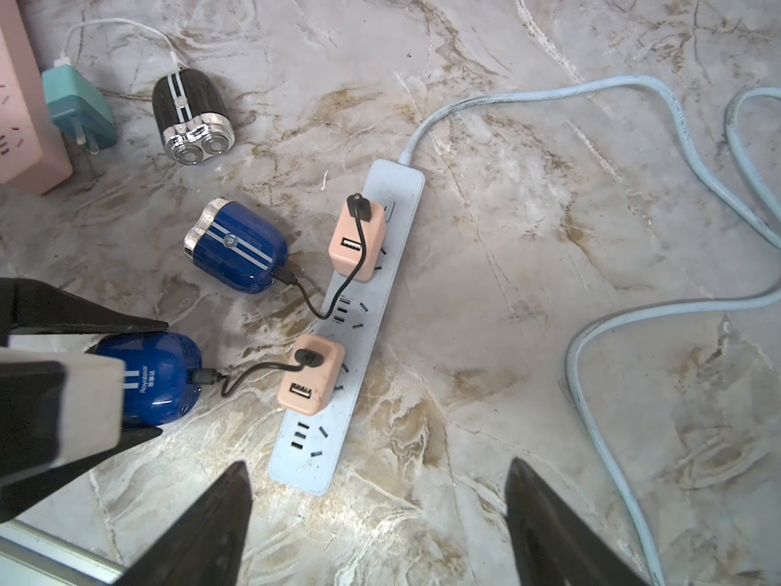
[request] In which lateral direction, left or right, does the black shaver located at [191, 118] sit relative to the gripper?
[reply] Left.
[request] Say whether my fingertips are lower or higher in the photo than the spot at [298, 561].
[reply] Higher.
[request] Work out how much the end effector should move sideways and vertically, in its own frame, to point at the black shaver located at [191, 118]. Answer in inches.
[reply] Left by 5.9 inches; up by 3.4 inches.
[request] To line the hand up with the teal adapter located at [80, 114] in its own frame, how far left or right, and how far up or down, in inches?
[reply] Left by 9.5 inches; up by 3.5 inches.
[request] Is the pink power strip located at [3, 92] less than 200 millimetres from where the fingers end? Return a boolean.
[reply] False
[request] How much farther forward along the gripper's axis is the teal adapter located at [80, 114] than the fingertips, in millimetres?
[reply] 228 millimetres.
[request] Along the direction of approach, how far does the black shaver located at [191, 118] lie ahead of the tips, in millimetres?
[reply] 225 millimetres.
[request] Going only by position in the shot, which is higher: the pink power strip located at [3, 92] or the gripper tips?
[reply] The pink power strip located at [3, 92].
